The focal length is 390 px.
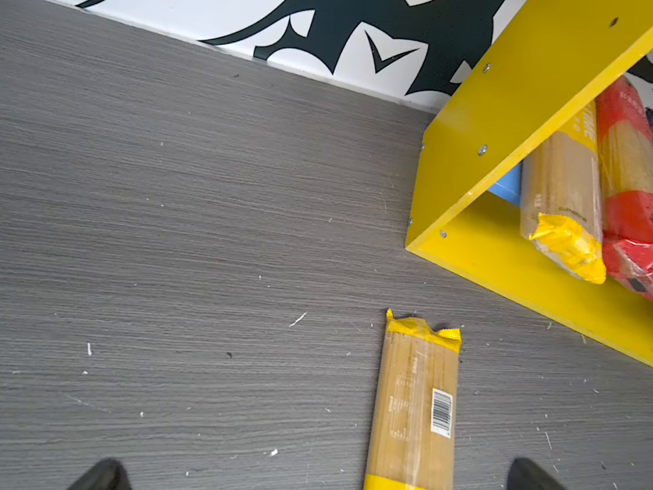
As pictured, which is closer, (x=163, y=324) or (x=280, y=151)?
(x=163, y=324)

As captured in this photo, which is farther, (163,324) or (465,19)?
(465,19)

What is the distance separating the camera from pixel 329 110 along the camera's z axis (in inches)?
21.47

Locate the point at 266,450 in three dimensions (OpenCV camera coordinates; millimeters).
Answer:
(-53, 168, 336)

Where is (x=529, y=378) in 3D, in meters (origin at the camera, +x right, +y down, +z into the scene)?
(0.241, 0.149, 0.472)

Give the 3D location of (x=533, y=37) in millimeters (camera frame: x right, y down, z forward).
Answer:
(197, -185, 389)

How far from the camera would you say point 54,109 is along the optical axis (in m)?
0.400

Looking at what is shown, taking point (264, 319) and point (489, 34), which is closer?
point (264, 319)

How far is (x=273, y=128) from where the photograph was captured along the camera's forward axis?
496 millimetres

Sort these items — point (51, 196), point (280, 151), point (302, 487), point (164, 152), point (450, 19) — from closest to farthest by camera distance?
point (302, 487)
point (51, 196)
point (164, 152)
point (280, 151)
point (450, 19)

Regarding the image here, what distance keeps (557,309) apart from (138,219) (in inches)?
20.42

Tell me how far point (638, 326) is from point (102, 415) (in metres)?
0.669

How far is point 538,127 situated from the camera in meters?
0.322

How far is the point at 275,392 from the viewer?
36.0cm

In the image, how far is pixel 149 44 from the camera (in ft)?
1.578

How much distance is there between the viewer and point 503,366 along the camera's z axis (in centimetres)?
46.6

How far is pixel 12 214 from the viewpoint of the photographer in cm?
34.2

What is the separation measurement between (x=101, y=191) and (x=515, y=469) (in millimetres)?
406

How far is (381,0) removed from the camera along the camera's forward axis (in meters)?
0.521

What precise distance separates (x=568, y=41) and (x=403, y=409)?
1.074 ft

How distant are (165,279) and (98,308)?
0.061m

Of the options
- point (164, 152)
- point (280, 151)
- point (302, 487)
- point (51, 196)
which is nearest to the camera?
point (302, 487)

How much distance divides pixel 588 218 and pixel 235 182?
341mm
